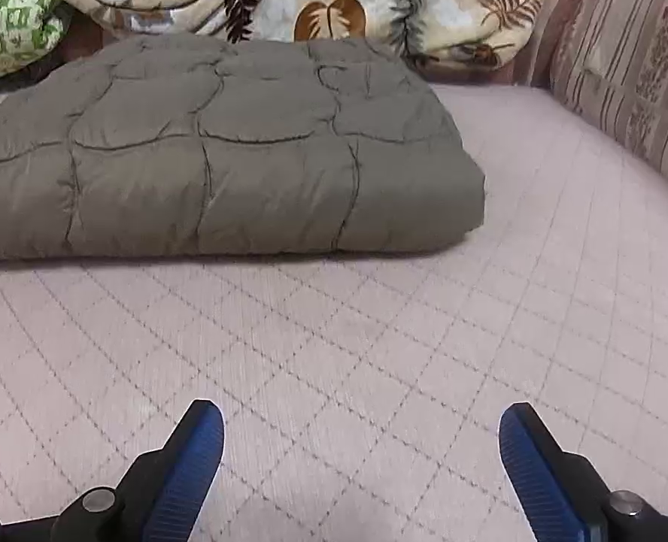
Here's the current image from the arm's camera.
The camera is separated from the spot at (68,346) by 25.3 cm.
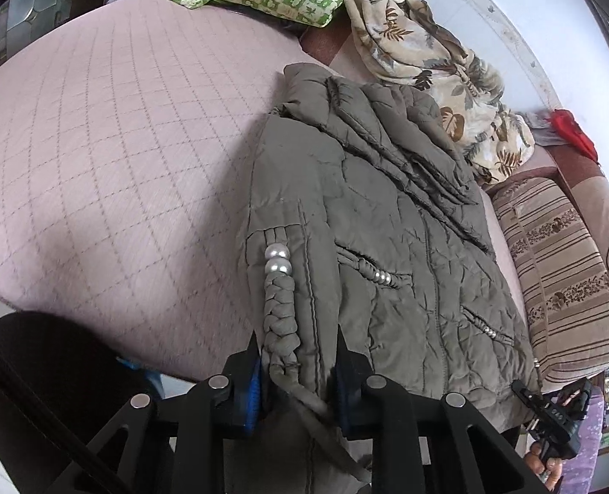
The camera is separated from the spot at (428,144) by 32.5 cm.
